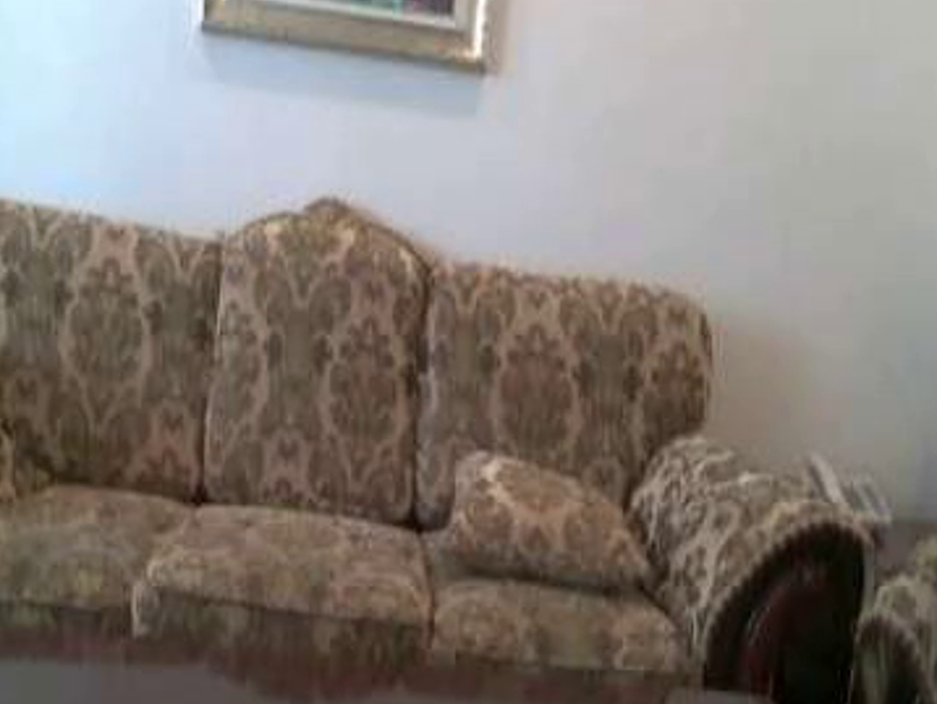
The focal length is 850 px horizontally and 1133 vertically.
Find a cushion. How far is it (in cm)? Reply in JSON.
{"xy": [325, 289], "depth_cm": 219.8}
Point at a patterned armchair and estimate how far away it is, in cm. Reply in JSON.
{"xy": [244, 414], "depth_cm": 218.0}
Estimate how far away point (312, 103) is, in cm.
243.1
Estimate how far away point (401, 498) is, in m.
2.195
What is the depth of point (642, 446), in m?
2.207
